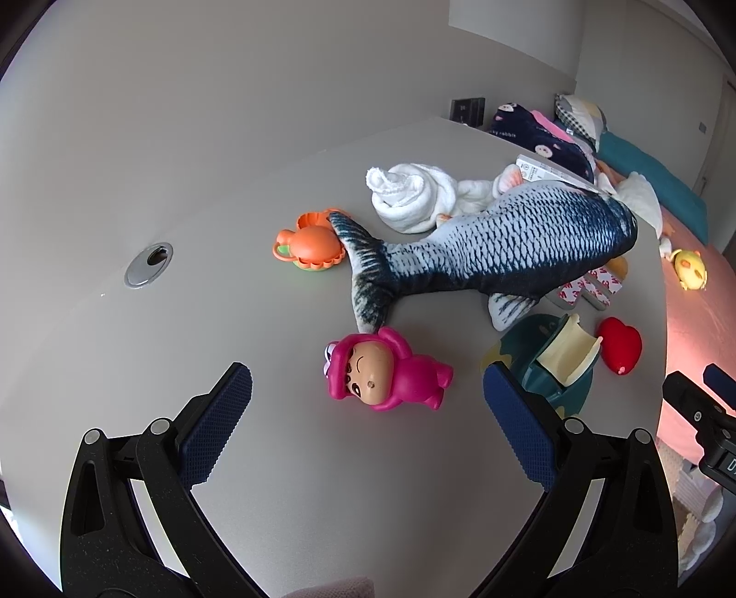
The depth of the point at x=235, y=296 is 0.203 metres.
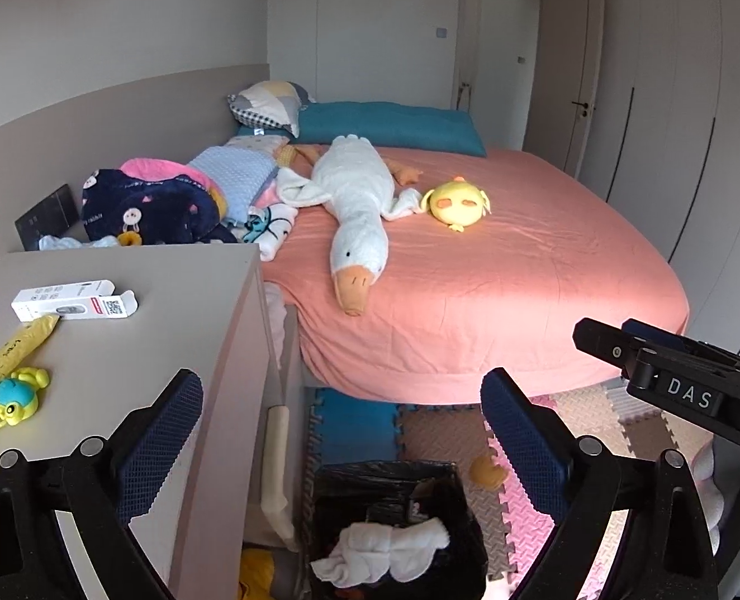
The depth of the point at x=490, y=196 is 1.299 metres.
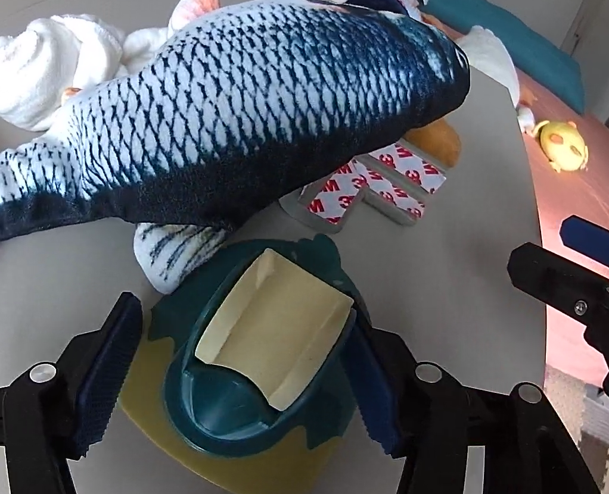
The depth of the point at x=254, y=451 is 0.102 metres.
